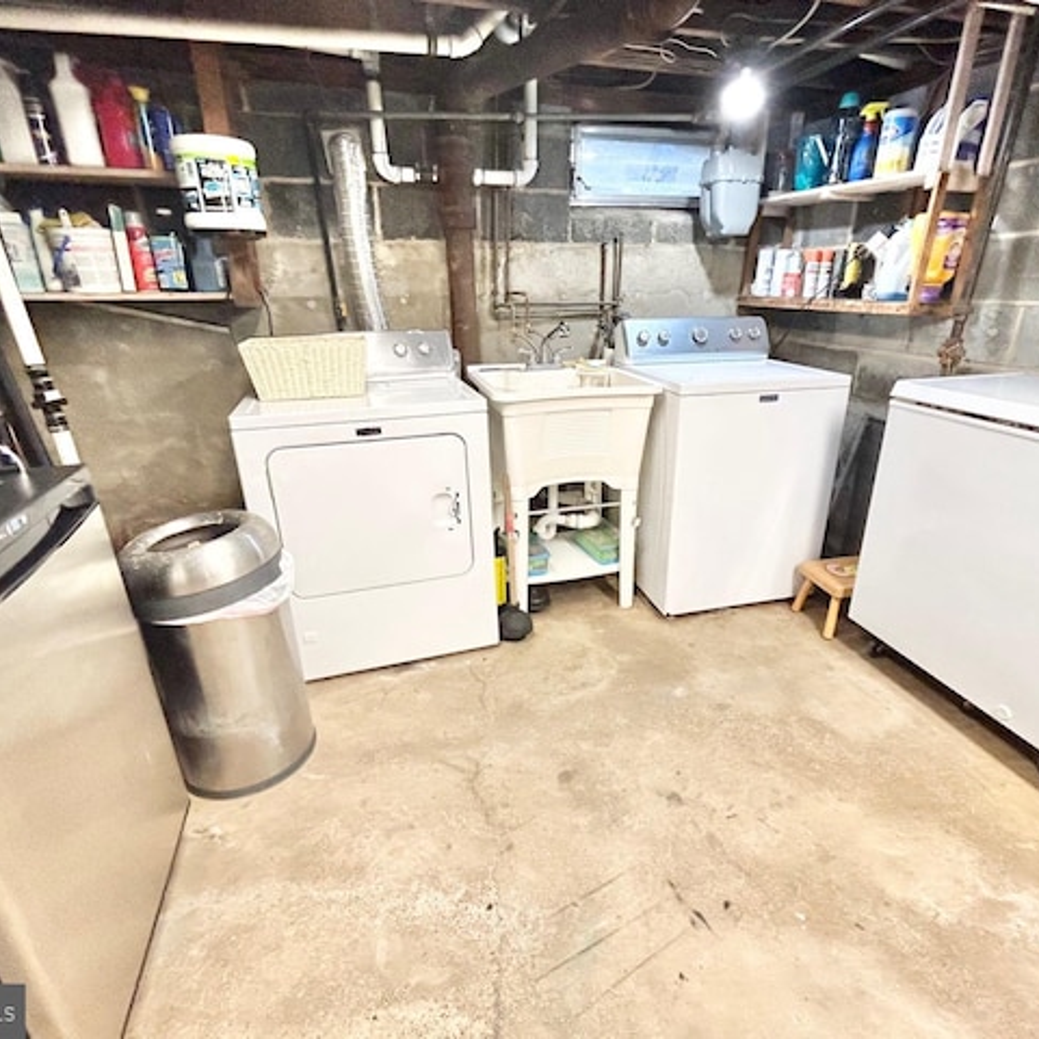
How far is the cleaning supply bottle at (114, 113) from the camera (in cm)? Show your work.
Opposite edges: (106, 70), (127, 169)
Real size ~ 31.3 cm
Apparent size = sqrt((127 - 106)**2 + (169 - 70)**2) = 101 px
Focal length ~ 610 px
Depth = focal length * real size / apparent size = 610 * 31.3 / 101 = 189.0 cm
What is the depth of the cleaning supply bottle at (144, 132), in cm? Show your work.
Opposite edges: (137, 85), (154, 170)
Real size ~ 27.5 cm
Apparent size = sqrt((154 - 137)**2 + (170 - 85)**2) = 87 px
Depth = focal length * real size / apparent size = 610 * 27.5 / 87 = 192.8 cm
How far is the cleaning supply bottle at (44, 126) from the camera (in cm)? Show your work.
Opposite edges: (31, 95), (51, 165)
Real size ~ 22.1 cm
Apparent size = sqrt((51 - 31)**2 + (165 - 95)**2) = 73 px
Depth = focal length * real size / apparent size = 610 * 22.1 / 73 = 184.7 cm
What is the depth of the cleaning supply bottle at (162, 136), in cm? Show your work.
Opposite edges: (157, 103), (169, 170)
Real size ~ 21.7 cm
Apparent size = sqrt((169 - 157)**2 + (170 - 103)**2) = 68 px
Depth = focal length * real size / apparent size = 610 * 21.7 / 68 = 194.7 cm
